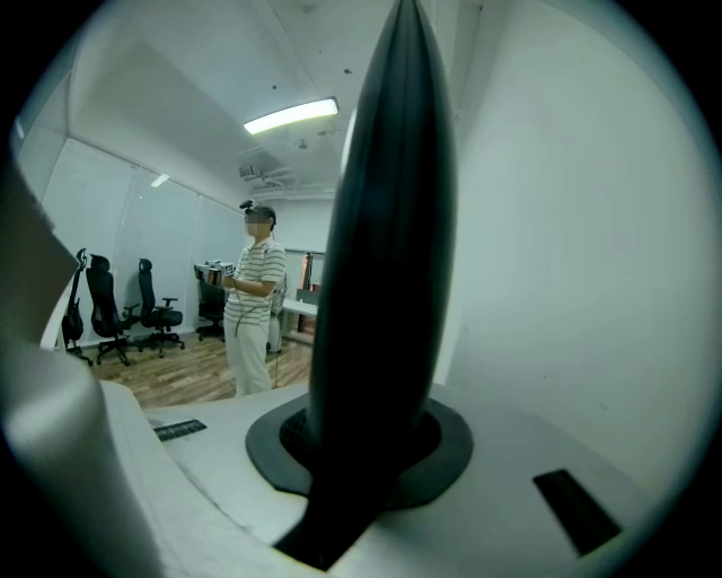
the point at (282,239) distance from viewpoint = 10.3 feet
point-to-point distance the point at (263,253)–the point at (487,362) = 4.8 feet
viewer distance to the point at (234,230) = 9.1 feet
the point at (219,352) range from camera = 6.2 feet
